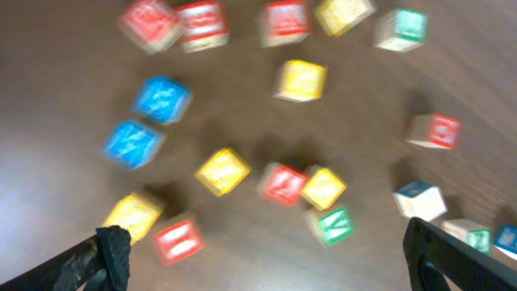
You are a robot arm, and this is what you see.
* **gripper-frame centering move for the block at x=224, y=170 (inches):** left by 1.2 and down by 2.0
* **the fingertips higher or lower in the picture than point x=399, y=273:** higher
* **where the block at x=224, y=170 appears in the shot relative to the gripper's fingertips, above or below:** above
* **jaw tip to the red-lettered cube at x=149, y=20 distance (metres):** 0.208
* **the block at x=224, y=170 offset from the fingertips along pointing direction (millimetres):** 131
